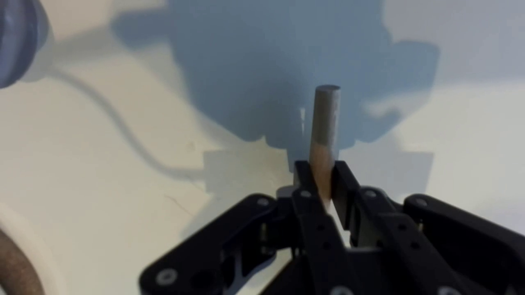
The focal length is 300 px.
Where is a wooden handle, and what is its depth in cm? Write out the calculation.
Position in the image: (324, 139)
Opposite edges: (310, 146), (334, 148)
Span in pixels = √((334 - 310)² + (148 - 146)²) = 24 px
Actual span ≈ 1.2 cm
Depth = focal length × actual span / span in pixels = 300 × 1.2 / 24 = 15.0 cm
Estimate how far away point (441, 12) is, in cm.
14.9
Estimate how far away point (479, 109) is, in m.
0.169
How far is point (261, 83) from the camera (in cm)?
16.1
